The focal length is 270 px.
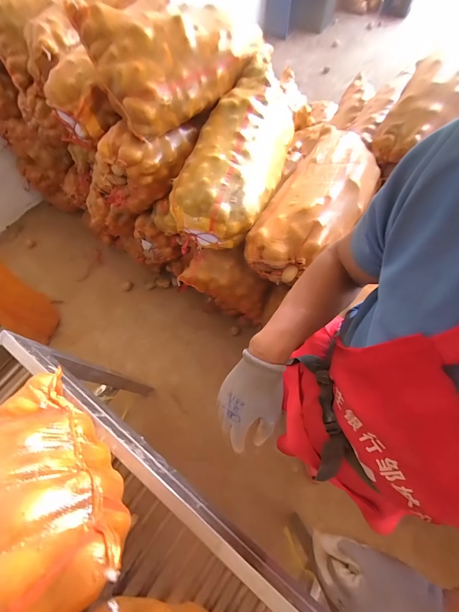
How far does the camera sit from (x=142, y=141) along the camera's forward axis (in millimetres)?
896

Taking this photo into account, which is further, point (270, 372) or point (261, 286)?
point (261, 286)

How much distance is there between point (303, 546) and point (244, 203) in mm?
1173

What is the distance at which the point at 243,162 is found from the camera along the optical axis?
866mm

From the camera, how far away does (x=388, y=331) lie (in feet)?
0.905

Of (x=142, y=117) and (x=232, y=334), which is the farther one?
(x=232, y=334)

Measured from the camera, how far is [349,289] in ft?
1.440

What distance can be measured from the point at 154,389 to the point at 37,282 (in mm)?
1394

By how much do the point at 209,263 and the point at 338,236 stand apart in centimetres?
46.3

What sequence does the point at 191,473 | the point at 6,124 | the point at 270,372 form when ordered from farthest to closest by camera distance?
1. the point at 6,124
2. the point at 191,473
3. the point at 270,372

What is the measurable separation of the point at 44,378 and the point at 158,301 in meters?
1.128

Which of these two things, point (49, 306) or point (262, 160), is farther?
point (49, 306)

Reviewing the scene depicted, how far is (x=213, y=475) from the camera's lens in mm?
1317

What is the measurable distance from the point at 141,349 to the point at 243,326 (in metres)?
0.596

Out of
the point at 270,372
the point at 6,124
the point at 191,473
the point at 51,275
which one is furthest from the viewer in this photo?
the point at 51,275

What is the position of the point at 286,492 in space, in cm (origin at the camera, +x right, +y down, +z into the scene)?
(26.2, 86.1, 124.3)

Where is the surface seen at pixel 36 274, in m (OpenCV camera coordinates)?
(-1.472, -0.239, 2.060)

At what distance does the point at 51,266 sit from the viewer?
210.5 centimetres

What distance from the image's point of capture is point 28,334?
1.371 metres

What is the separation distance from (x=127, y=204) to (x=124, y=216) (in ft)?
0.607

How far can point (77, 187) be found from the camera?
1.540 m

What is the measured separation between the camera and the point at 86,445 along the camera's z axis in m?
0.459

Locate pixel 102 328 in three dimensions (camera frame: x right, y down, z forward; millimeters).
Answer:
(-757, 134, 1608)
